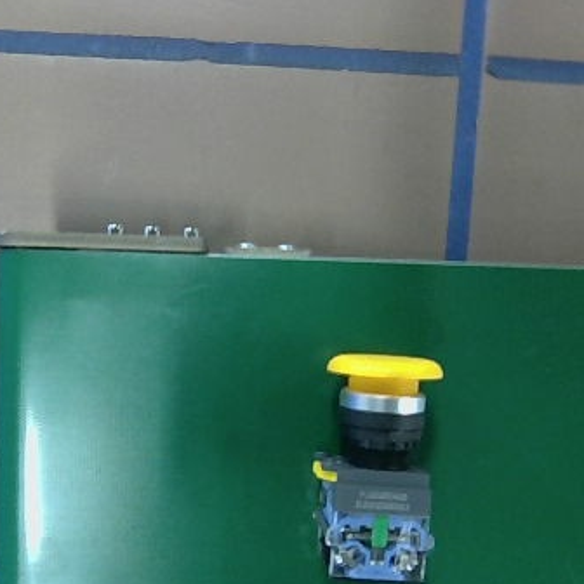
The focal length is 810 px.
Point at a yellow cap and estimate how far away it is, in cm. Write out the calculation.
Position in the image: (374, 372)
Edges: (329, 370), (438, 378)
Span in pixels = √((438 - 329)² + (378 - 370)²) = 109 px
Actual span ≈ 4.0 cm
Distance = focal length · actual span / span in pixels = 810 · 4.0 / 109 = 29.7 cm
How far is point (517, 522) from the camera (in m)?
0.308
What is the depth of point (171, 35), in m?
0.359
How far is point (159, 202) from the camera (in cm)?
36.5
